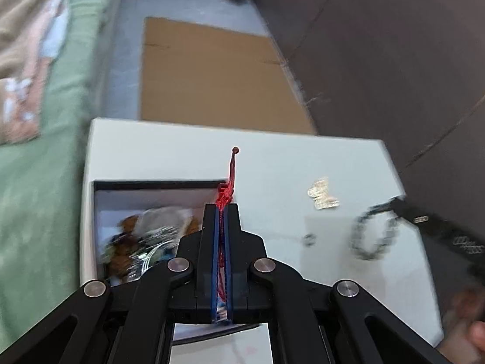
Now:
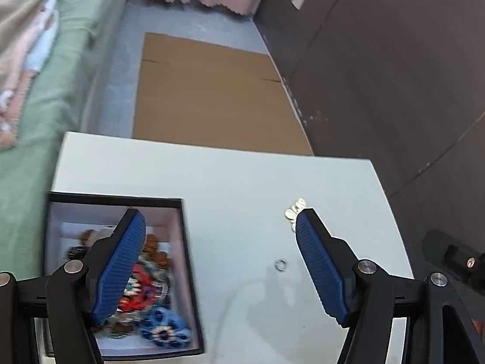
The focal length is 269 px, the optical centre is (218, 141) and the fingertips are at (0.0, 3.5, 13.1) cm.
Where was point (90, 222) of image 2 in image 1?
[129, 208]
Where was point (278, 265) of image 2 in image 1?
[306, 240]
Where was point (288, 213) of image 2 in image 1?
[310, 191]
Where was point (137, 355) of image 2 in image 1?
[175, 341]
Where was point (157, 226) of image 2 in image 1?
[197, 207]
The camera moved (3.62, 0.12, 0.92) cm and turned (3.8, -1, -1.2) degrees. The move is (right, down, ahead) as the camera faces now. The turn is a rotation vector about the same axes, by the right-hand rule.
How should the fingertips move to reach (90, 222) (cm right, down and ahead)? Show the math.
Same point in image 1: (129, 208)
Lens distortion: too large to triangulate
Estimated depth ≈ 19.8 cm
Right of the camera ≈ -10.6 cm
Down from the camera ≈ 6.7 cm
From the fingertips = (right, down, depth) - fingertips = (-10.6, 6.7, 19.8) - (0.0, 3.5, 13.1) = (-10.6, 3.2, 6.7) cm
Between the fingers? no
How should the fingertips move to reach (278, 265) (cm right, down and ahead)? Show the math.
Same point in image 1: (306, 240)
Lens distortion: too large to triangulate
Estimated depth ≈ 24.7 cm
Right of the camera ≈ 6.0 cm
Down from the camera ≈ 12.5 cm
From the fingertips = (right, down, depth) - fingertips = (6.0, 12.5, 24.7) - (0.0, 3.5, 13.1) = (6.0, 9.0, 11.6) cm
Between the fingers? no
